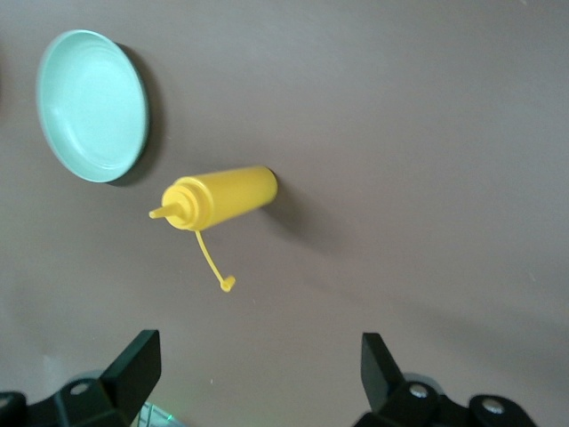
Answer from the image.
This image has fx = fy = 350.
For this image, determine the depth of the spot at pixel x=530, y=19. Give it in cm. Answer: Approximately 28.4 cm.
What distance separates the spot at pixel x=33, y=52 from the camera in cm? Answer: Roughly 51.5 cm.
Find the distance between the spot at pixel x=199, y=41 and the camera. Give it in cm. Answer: The spot at pixel x=199, y=41 sits about 40.5 cm away.
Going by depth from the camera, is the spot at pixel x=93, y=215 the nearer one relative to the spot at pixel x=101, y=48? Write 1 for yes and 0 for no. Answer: 0
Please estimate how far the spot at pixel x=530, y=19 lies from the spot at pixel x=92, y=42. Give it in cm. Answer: I get 49.2 cm.
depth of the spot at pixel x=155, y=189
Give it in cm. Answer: It's 48.2 cm away.
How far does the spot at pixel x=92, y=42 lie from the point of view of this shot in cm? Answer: The depth is 44.9 cm.
